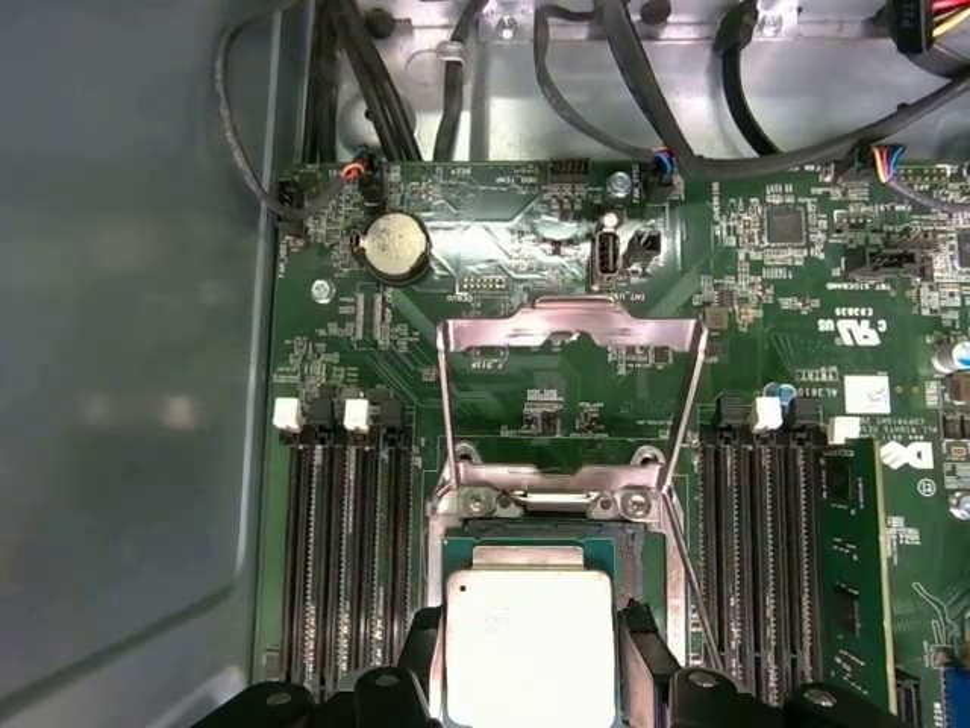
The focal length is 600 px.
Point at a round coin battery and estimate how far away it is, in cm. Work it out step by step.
Position in the image: (399, 243)
Edges: (372, 219), (419, 277)
Size in pixels = √((419 − 372)² + (277 − 219)²) = 75 px
Actual size ≈ 2.4 cm
Depth = focal length × actual size / size in pixels = 600 × 2.4 / 75 = 19.2 cm
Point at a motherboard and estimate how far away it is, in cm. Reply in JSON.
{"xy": [787, 304], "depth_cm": 18.5}
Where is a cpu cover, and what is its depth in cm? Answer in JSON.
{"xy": [573, 323], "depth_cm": 13.6}
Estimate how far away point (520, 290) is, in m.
0.190
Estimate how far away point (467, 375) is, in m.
0.187
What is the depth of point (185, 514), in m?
0.148
